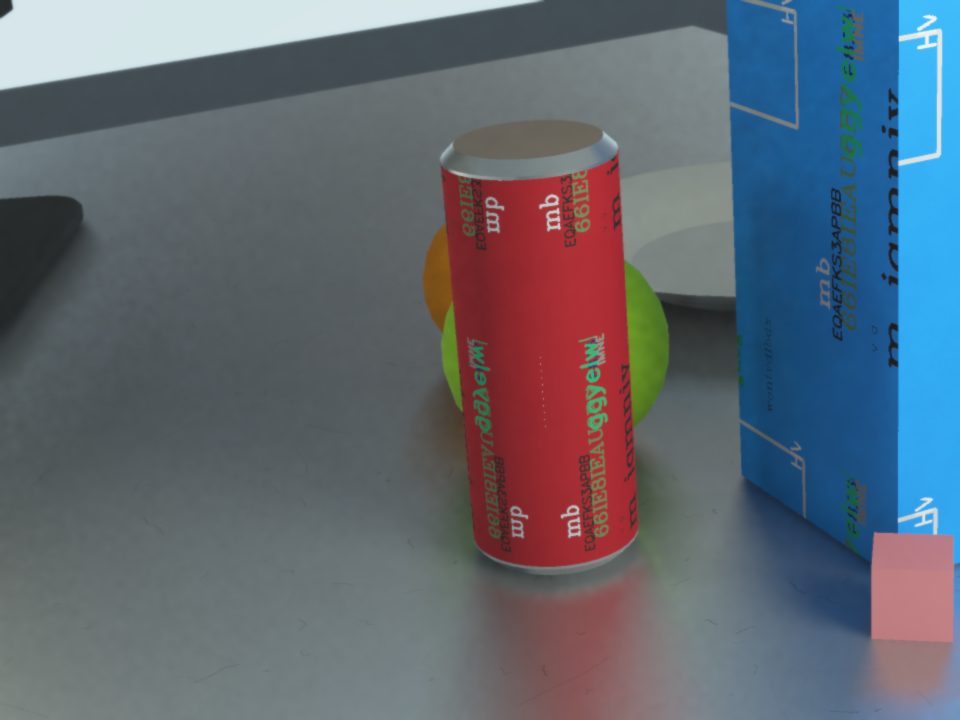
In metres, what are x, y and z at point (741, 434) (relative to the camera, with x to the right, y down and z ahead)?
(0.088, 0.025, 0.636)

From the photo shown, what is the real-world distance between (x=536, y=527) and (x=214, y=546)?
11.6 cm

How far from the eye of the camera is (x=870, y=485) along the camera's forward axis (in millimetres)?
567

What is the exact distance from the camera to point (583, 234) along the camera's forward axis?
54.7 cm

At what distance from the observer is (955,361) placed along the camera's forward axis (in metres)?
0.547

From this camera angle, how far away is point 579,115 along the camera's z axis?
3.714 feet

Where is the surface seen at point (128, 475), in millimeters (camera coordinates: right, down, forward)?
(-128, 42, 685)

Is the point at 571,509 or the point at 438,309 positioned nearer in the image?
the point at 571,509

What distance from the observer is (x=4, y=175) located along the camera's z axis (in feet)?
3.631

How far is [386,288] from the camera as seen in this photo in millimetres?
859

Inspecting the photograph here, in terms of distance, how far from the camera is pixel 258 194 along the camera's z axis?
102.4cm

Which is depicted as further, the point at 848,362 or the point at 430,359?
the point at 430,359

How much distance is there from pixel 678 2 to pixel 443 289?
15.699 feet

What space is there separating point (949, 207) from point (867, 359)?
52mm

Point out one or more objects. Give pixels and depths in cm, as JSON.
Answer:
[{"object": "block", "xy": [912, 587], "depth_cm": 52.7}]

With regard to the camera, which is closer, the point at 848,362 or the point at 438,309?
the point at 848,362

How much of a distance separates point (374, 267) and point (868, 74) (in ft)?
1.316

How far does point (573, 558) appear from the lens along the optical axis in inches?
22.86
